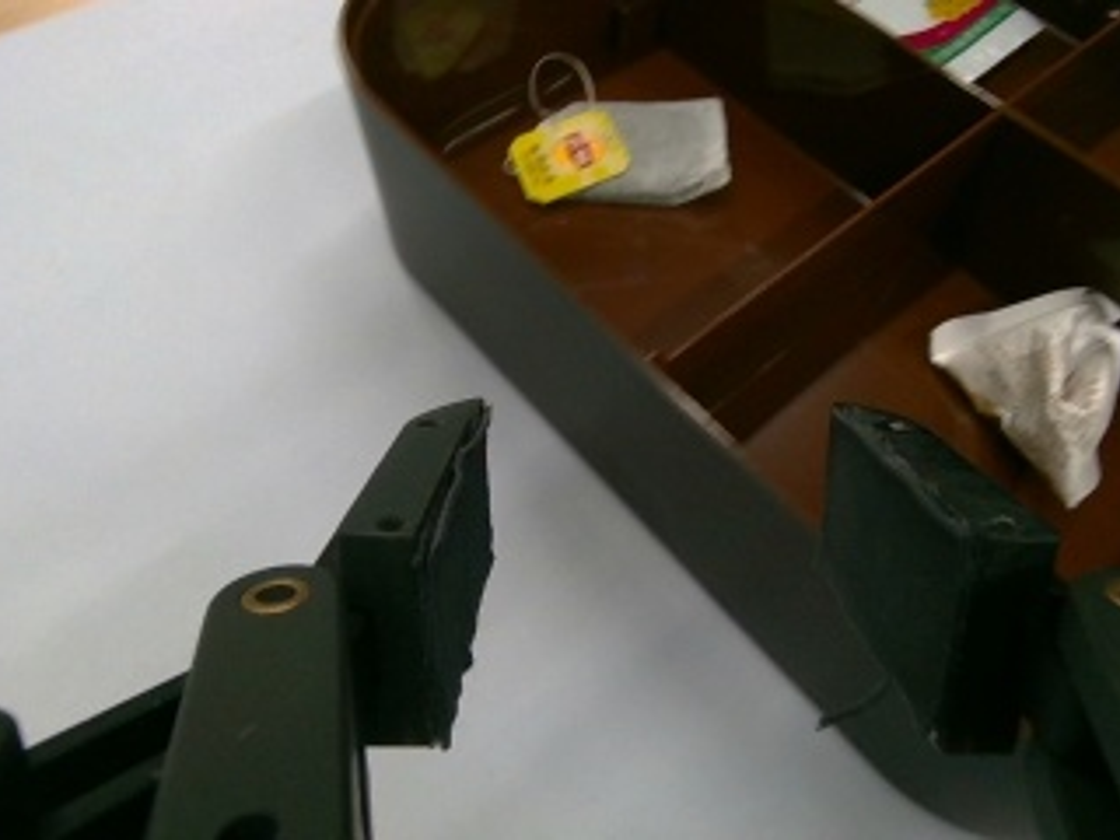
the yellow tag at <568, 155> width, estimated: 3.2 cm.
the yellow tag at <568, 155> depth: 22.8 cm.
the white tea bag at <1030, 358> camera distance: 18.5 cm.
